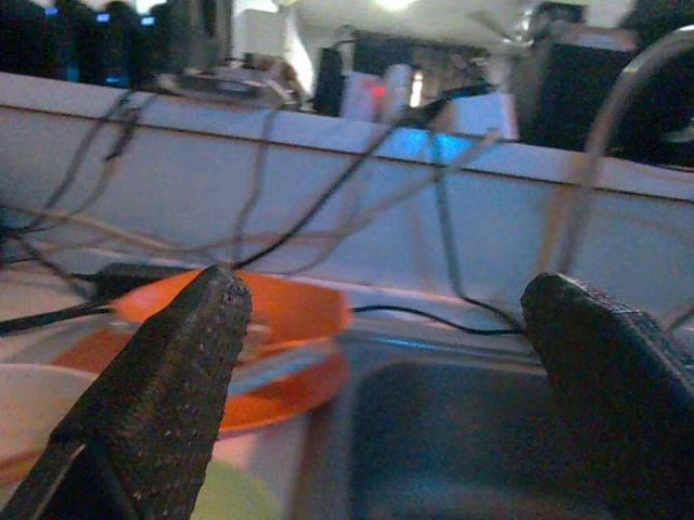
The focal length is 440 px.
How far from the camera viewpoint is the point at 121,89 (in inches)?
19.18

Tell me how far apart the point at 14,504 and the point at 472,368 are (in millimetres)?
460

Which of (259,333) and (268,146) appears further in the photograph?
(268,146)

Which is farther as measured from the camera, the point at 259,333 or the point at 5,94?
the point at 5,94

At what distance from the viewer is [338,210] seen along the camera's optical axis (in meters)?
0.513

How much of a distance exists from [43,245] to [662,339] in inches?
24.87

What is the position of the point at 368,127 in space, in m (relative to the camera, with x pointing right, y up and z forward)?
(0.021, 0.151, 0.485)

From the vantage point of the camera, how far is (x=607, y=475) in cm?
6.9

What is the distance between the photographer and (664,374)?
0.204 ft

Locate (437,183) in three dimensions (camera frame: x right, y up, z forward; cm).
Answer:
(10.2, 9.1, 50.1)

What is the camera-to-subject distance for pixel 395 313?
54.5 cm

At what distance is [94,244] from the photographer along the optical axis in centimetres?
53.7

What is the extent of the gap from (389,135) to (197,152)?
22.3cm

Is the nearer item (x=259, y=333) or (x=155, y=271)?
(x=259, y=333)

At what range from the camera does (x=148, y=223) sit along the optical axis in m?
0.528

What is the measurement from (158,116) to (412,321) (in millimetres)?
385

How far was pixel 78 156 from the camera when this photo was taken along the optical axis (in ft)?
1.683
